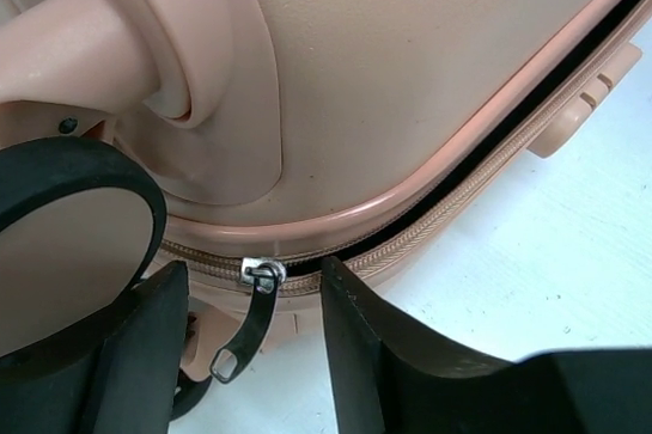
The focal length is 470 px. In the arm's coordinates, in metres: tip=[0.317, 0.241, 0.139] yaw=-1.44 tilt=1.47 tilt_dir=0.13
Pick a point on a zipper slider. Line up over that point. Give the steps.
Zipper slider: pixel (264, 275)
Going straight down, the gripper lands at: (254, 269)
Gap right in the image ≈ 0.003 m
Gap up in the image ≈ -0.002 m
Image right, in the arm's axes = (cos(yaw), sin(yaw)) = (cos(-1.44), sin(-1.44)) = (0.130, -0.991)
Image up, in the arm's axes = (-sin(yaw), cos(yaw)) = (0.991, 0.130)
Move = gap right × image right + gap up × image up = 0.003 × (0.130, -0.991) + (-0.002) × (0.991, 0.130) = (-0.002, -0.003) m
New position = tip + move = (0.317, 0.241) + (-0.002, -0.003) = (0.315, 0.238) m
Distance to move = √((-0.002)² + (-0.003)²) = 0.004 m
Lined up before the move (within 0.02 m)? 0.004 < 0.02, so yes
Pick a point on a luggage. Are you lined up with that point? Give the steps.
Luggage: pixel (321, 84)
Going straight down, the gripper lands at: (254, 269)
Gap right in the image ≈ 0.019 m
Gap up in the image ≈ 0.011 m
Image right, in the arm's axes = (cos(yaw), sin(yaw)) = (cos(-1.44), sin(-1.44)) = (0.130, -0.991)
Image up, in the arm's axes = (-sin(yaw), cos(yaw)) = (0.991, 0.130)
Move = gap right × image right + gap up × image up = 0.019 × (0.130, -0.991) + 0.011 × (0.991, 0.130) = (0.013, -0.017) m
New position = tip + move = (0.317, 0.241) + (0.013, -0.017) = (0.330, 0.224) m
Distance to move = √(0.013² + (-0.017)²) = 0.021 m
Lined up (within 0.02 m)? 0.021 ≥ 0.02, so no
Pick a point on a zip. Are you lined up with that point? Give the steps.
Zip: pixel (366, 263)
Going straight down, the gripper lands at: (254, 269)
Gap right in the image ≈ 0.036 m
Gap up in the image ≈ 0.004 m
Image right, in the arm's axes = (cos(yaw), sin(yaw)) = (cos(-1.44), sin(-1.44)) = (0.130, -0.991)
Image up, in the arm's axes = (-sin(yaw), cos(yaw)) = (0.991, 0.130)
Move = gap right × image right + gap up × image up = 0.036 × (0.130, -0.991) + 0.004 × (0.991, 0.130) = (0.009, -0.035) m
New position = tip + move = (0.317, 0.241) + (0.009, -0.035) = (0.326, 0.206) m
Distance to move = √(0.009² + (-0.035)²) = 0.036 m
Lined up (within 0.02 m)? 0.036 ≥ 0.02, so no
